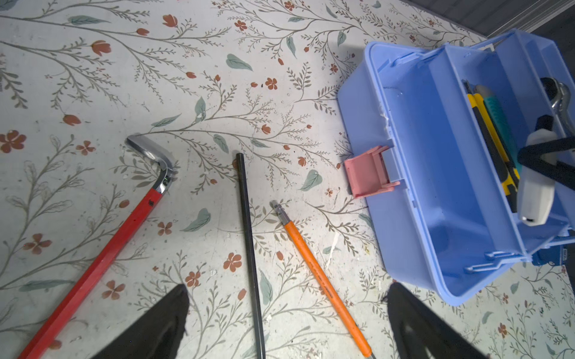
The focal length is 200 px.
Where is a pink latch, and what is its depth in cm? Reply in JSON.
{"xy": [368, 177], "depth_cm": 24.0}
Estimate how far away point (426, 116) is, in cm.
30.3
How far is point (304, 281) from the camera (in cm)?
21.6
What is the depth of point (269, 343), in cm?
19.2
